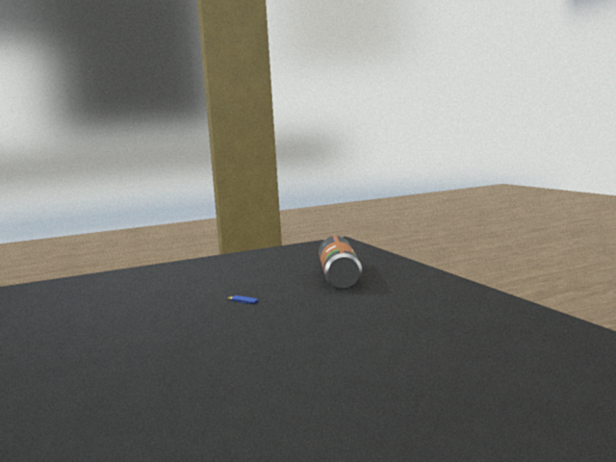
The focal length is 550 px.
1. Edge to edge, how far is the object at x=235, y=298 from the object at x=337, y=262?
10 centimeters
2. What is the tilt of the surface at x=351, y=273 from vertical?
0 deg
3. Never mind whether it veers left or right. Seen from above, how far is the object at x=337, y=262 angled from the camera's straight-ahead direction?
2 deg
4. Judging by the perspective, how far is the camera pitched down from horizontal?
11 deg
